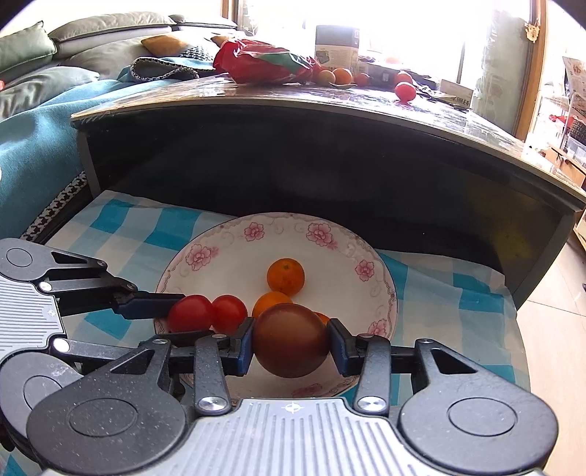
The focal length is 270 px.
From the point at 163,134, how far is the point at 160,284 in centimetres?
16.5

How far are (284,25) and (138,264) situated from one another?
2697mm

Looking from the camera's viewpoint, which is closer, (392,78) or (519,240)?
(519,240)

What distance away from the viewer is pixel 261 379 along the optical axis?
16.4 cm

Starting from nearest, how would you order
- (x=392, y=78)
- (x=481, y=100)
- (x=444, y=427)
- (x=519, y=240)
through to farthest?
(x=444, y=427) → (x=519, y=240) → (x=392, y=78) → (x=481, y=100)

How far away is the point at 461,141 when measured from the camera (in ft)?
0.534

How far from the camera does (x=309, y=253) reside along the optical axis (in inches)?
9.76

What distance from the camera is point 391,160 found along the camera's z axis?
20.4 centimetres

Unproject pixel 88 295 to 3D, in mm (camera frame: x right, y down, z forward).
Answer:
(-116, 21, 121)

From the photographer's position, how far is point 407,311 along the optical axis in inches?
8.33

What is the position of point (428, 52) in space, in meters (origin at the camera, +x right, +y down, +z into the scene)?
(1.213, -1.859, 1.694)

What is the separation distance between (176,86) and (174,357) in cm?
45.2

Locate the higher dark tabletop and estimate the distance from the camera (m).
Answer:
(330, 106), 0.181 m

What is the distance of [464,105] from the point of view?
0.490 m

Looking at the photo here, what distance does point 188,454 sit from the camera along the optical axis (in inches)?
1.55

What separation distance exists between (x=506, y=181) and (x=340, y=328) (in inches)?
7.69

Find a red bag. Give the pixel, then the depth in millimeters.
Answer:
[264,64], 237 millimeters

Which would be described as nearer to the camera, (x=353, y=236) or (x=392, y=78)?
(x=353, y=236)

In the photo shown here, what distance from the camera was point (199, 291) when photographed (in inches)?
8.54
